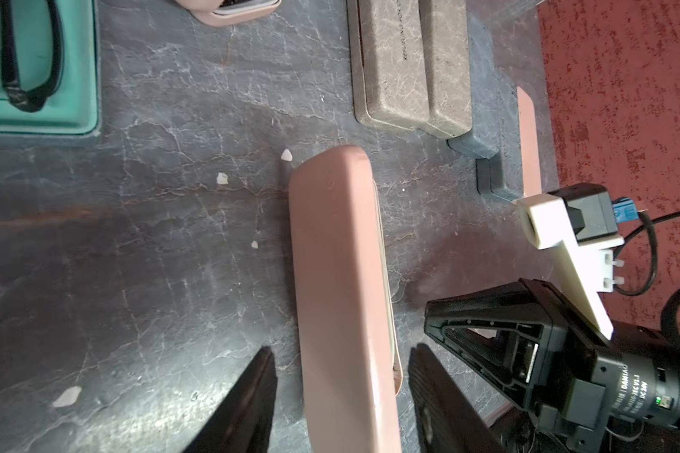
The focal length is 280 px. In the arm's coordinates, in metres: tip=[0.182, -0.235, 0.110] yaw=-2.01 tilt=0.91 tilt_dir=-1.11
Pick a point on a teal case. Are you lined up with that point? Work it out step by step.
Teal case: pixel (62, 120)
Where the gripper would land if lowered straight down: (240, 314)
Offset right in the picture: about -0.089 m
Offset up in the picture: about 0.086 m
Picture right, in the arm's axes = (cos(yaw), sin(yaw)) = (cos(-2.01), sin(-2.01)) = (-0.425, -0.905)
Picture up, in the arm's axes = (-sin(yaw), cos(yaw)) = (0.905, -0.425)
Move = offset right * picture right + offset up * picture up = -0.089 * (-0.425, -0.905) + 0.086 * (0.905, -0.425) = (0.116, 0.044) m
Goal = tip + move = (0.182, -0.235) + (0.116, 0.044) = (0.298, -0.191) m
Distance to move = sqrt(0.116^2 + 0.044^2) = 0.124 m
Lined up (within 0.02 m)? 0.124 >= 0.02, so no
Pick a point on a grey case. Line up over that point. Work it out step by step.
Grey case: pixel (390, 96)
Where the gripper would land if lowered straight down: (240, 314)
Offset right in the picture: about 0.097 m
Offset up in the picture: about 0.153 m
Picture right, in the arm's axes = (cos(yaw), sin(yaw)) = (cos(-2.01), sin(-2.01)) = (-0.425, -0.905)
Picture up, in the arm's axes = (-sin(yaw), cos(yaw)) = (0.905, -0.425)
Move = offset right * picture right + offset up * picture up = 0.097 * (-0.425, -0.905) + 0.153 * (0.905, -0.425) = (0.097, -0.153) m
Goal = tip + move = (0.182, -0.235) + (0.097, -0.153) = (0.279, -0.388) m
Distance to move = sqrt(0.097^2 + (-0.153)^2) = 0.181 m
Lined up to begin with (within 0.02 m)? 0.181 >= 0.02, so no
